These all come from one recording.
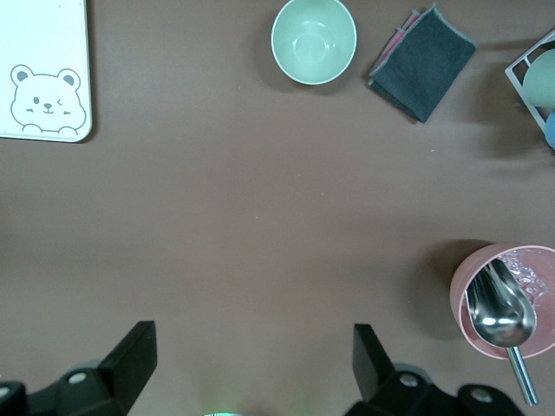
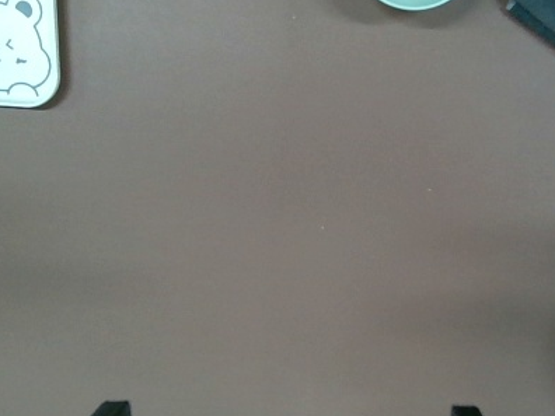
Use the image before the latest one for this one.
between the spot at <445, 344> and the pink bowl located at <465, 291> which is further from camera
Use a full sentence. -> Between the spot at <445, 344> and the pink bowl located at <465, 291>, the object deeper in the scene is the spot at <445, 344>.
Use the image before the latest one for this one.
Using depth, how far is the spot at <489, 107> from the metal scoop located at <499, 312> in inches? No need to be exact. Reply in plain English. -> Straight-line distance, the spot at <489, 107> to the metal scoop located at <499, 312>: 13 inches.
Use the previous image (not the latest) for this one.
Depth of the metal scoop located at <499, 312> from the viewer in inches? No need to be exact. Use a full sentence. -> The metal scoop located at <499, 312> sits 21 inches from the camera.
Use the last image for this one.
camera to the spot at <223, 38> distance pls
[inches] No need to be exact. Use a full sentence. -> The distance between the camera and the spot at <223, 38> comes out to 21 inches.
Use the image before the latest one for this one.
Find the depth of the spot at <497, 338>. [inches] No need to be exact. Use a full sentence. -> Along the camera's viewing axis, the spot at <497, 338> is 21 inches out.
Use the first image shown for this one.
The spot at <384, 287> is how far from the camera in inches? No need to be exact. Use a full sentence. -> From the look of it, the spot at <384, 287> is 24 inches from the camera.
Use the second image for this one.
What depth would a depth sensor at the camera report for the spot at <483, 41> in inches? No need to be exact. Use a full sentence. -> The spot at <483, 41> sits 20 inches from the camera.
